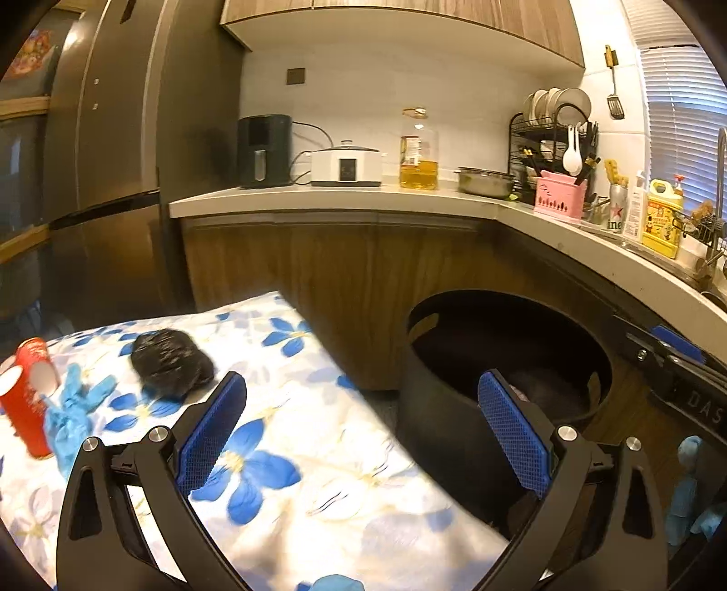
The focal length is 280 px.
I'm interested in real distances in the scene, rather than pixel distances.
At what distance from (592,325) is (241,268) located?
0.886 m

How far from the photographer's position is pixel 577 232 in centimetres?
38.2

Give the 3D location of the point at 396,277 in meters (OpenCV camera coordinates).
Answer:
(0.101, -0.056, 0.811)

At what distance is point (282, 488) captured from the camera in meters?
0.167

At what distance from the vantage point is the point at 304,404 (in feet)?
0.856

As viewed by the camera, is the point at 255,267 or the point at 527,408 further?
the point at 255,267

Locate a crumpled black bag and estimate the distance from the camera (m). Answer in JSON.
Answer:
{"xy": [171, 362], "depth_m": 0.215}

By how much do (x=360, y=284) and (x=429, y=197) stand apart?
31.4 cm

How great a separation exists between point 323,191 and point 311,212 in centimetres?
6.8

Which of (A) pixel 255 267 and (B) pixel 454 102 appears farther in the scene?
(B) pixel 454 102

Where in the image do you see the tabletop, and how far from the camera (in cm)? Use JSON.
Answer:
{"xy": [318, 455], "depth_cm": 20.4}

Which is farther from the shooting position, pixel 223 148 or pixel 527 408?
pixel 223 148

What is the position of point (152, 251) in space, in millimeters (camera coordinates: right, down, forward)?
(-595, -131, 631)

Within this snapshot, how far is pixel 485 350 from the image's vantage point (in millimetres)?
356

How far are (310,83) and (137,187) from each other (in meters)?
0.892

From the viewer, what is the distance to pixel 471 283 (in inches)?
32.23

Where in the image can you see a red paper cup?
(25, 409)

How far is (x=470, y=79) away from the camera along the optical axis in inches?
38.08

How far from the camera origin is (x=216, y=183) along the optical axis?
95.1cm

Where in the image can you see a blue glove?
(75, 409)

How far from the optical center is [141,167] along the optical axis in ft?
1.713
